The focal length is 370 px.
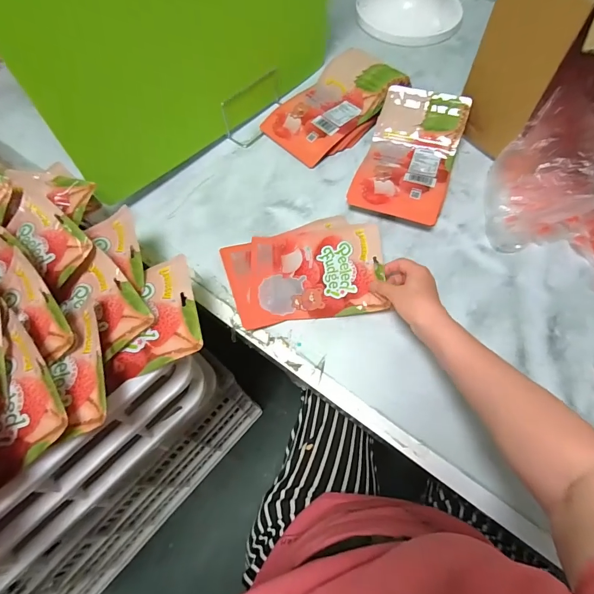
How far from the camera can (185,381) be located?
50.9 cm

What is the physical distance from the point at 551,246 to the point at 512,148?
7.23 inches

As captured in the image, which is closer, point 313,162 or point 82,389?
point 82,389

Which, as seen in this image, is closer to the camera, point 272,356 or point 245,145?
point 272,356

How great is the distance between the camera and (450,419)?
487 mm

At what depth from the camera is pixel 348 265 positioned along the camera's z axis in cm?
58.6

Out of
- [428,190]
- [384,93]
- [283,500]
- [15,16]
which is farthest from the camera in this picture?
[384,93]

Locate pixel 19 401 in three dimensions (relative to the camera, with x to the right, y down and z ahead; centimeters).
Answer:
(-29.2, 11.0, 40.9)

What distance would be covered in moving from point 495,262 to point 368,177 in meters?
0.27

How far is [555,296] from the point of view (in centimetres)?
57.0

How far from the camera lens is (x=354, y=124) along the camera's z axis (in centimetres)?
71.4

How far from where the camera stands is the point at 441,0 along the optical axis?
853mm

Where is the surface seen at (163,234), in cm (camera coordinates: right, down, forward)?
(-23.4, -11.2, 66.0)

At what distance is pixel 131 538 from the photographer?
3.030 feet

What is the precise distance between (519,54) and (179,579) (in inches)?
52.53

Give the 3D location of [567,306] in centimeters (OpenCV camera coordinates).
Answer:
(43.4, 1.5, 55.8)

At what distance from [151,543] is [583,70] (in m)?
1.39

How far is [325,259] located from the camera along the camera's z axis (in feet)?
1.98

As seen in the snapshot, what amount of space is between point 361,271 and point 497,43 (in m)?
0.43

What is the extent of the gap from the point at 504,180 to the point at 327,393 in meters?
0.49

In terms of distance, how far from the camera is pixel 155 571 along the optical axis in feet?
3.18

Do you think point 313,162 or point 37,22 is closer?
point 37,22

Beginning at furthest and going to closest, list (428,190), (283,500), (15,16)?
1. (428,190)
2. (283,500)
3. (15,16)
